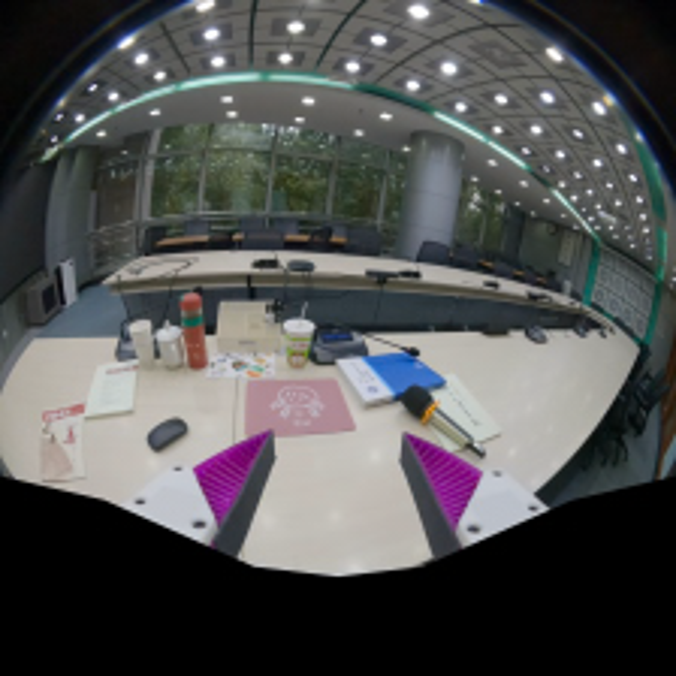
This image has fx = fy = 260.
| the pale table at (333, 484) compared to the cup at (300, 342), nearer | the pale table |
| the red-capped bottle at (194, 330) compared to the surface at (239, 125), nearer | the red-capped bottle at (194, 330) |
| the surface at (339, 206) compared to the pink mouse mat at (300, 402), nearer | the pink mouse mat at (300, 402) |
| the surface at (448, 239) compared to the dark grey mouse at (167, 433), nearer | the dark grey mouse at (167, 433) |
